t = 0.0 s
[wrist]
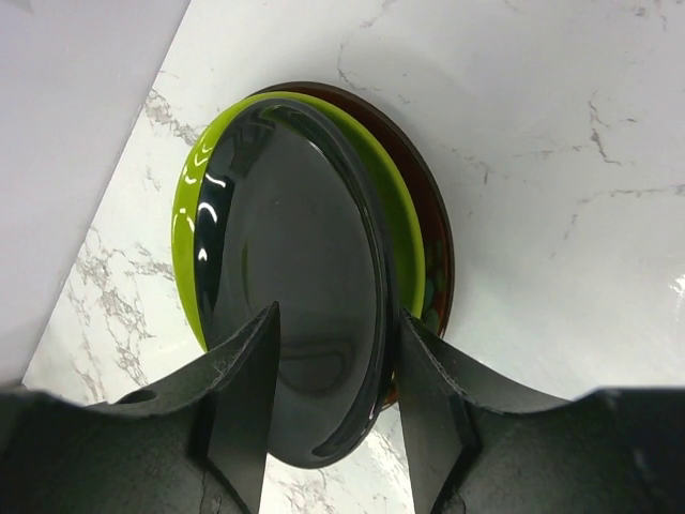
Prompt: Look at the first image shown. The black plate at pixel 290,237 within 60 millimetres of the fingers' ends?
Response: yes

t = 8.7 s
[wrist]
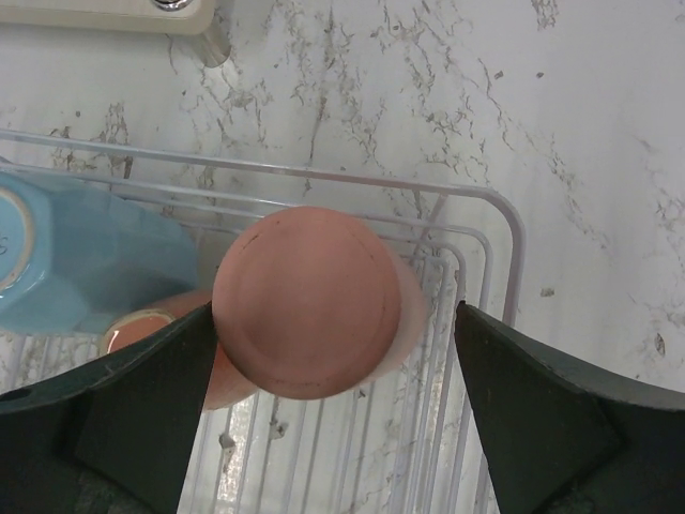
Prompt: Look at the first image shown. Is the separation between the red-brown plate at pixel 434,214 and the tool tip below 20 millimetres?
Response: no

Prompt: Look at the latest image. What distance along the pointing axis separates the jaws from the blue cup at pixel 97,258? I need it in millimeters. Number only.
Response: 42

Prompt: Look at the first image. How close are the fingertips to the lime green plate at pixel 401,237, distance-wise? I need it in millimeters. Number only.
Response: 37

